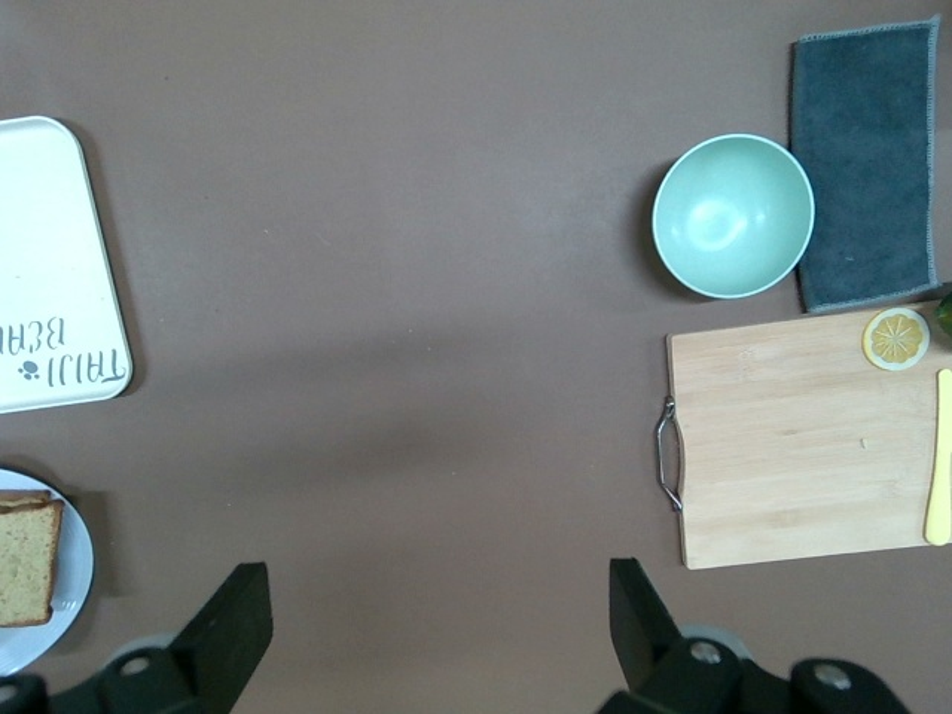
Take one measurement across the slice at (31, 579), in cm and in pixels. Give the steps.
Actual size ≈ 11.0 cm
Edge pixels: (31, 505), (31, 624)
Apparent size = 624 - 505 = 119 px
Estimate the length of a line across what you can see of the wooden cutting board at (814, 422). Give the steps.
Actual size ≈ 23.7 cm
Edge pixels: (804, 317), (828, 554)
Apparent size = √((828 - 804)² + (554 - 317)²) = 238 px
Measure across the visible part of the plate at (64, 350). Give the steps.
Actual size ≈ 26.2 cm
Edge pixels: (66, 128), (66, 403)
Apparent size = 403 - 128 = 275 px
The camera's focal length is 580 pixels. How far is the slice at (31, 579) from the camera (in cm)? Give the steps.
Depth = focal length × actual size / apparent size = 580 × 11.0 / 119 = 53.6 cm
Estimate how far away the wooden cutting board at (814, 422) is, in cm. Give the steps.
Depth = focal length × actual size / apparent size = 580 × 23.7 / 238 = 57.8 cm
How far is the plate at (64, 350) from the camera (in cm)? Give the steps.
Depth = focal length × actual size / apparent size = 580 × 26.2 / 275 = 55.3 cm
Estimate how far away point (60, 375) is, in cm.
56.5
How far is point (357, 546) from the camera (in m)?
0.585
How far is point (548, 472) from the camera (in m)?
0.568
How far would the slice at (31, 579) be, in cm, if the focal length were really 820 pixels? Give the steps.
Depth = focal length × actual size / apparent size = 820 × 11.0 / 119 = 75.8 cm
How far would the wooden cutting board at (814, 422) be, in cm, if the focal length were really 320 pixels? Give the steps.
Depth = focal length × actual size / apparent size = 320 × 23.7 / 238 = 31.9 cm
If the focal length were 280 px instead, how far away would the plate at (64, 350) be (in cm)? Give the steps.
Depth = focal length × actual size / apparent size = 280 × 26.2 / 275 = 26.7 cm
